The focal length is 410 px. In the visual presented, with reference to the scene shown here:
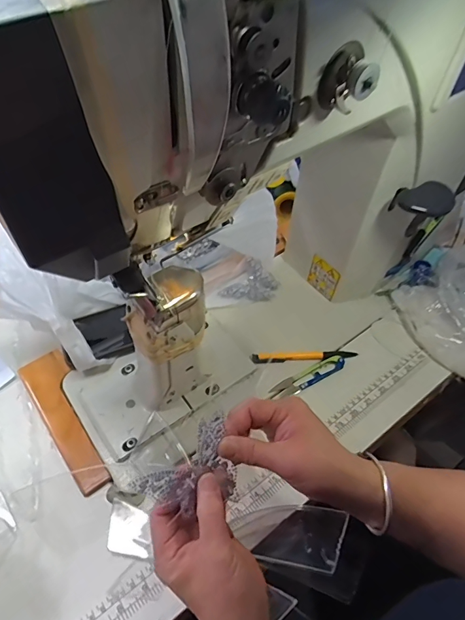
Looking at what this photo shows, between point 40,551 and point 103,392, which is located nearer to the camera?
point 40,551

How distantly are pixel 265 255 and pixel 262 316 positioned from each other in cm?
9.7

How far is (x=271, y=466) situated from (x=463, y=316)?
329 millimetres

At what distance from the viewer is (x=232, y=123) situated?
233 millimetres

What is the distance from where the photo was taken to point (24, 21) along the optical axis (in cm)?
15.4

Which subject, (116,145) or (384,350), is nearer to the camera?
(116,145)

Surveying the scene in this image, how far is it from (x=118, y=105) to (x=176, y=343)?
0.24m

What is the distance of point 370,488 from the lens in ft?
1.08

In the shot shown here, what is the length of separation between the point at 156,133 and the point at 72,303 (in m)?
0.39

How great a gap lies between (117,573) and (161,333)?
22.9cm

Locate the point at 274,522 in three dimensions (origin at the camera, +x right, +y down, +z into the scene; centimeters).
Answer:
(4.1, 21.0, 40.7)

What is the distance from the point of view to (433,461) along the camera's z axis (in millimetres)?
1051

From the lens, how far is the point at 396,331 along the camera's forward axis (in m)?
0.57

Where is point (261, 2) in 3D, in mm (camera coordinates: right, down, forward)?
(14, -149, 199)

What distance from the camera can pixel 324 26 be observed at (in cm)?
22.9

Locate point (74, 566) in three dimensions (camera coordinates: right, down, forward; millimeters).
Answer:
(-151, 244, 388)

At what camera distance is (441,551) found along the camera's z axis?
0.35 meters

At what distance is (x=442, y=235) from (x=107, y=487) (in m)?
0.62

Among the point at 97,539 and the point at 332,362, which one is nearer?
the point at 97,539

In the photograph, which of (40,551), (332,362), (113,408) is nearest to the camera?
(40,551)

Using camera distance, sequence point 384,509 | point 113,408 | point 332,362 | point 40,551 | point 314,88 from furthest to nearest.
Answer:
point 332,362 → point 113,408 → point 40,551 → point 384,509 → point 314,88

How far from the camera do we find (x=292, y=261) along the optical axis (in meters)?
0.63

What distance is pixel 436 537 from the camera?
349 millimetres
